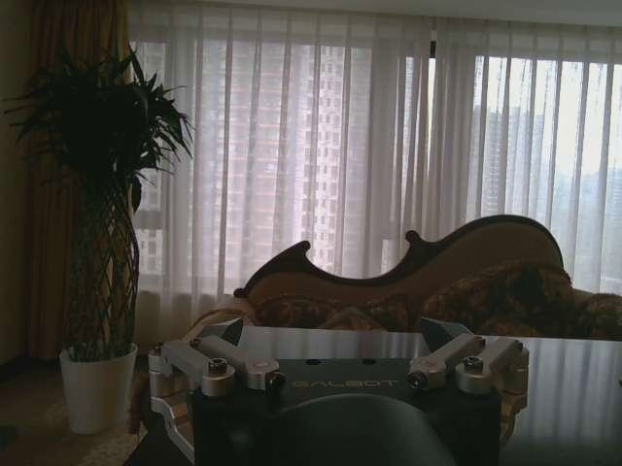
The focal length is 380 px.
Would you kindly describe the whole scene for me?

This is a dim indoor room with a dark, glossy table in front of an ornate sofa with a curved wooden back. A tall potted plant stands on the left, and sheer curtains cover large windows with high-rise buildings visible outside. A metal and black gripper is at the bottom of the view.

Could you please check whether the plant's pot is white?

Yes, it is white.

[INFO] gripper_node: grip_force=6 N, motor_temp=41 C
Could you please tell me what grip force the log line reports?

6 N

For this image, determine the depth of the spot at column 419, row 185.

2.53 m or so.

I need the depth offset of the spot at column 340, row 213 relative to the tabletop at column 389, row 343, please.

1.87 m, approximately.

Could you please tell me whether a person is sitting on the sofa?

No, nobody is sitting on the sofa.

